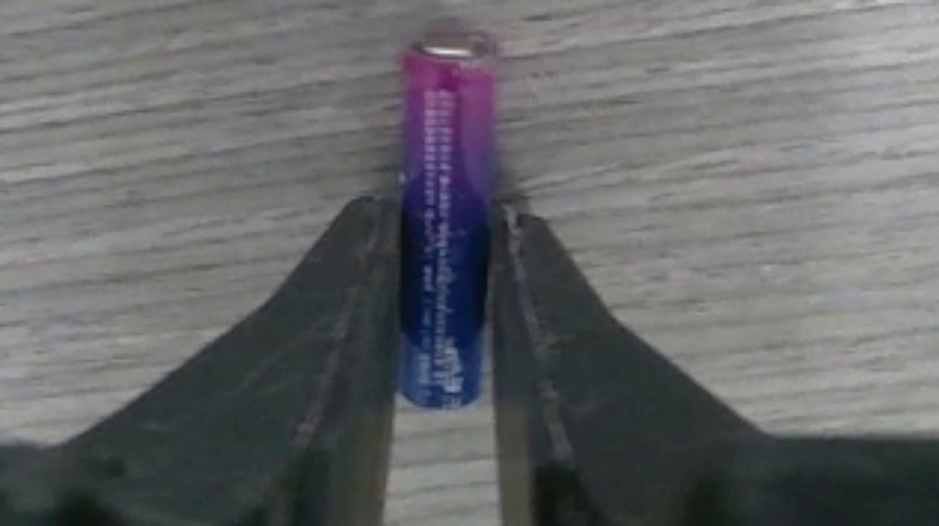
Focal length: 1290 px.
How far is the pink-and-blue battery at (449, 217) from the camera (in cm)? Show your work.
True size ≈ 4.3 cm
Opposite edges: (447, 408), (451, 37)
Size in pixels = √((451 - 447)² + (408 - 37)²) = 371 px
Distance from the camera = focal length × true size / size in pixels = 1290 × 4.3 / 371 = 15.0 cm
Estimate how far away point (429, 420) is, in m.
0.161
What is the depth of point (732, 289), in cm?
15.1
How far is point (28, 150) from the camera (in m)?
0.155
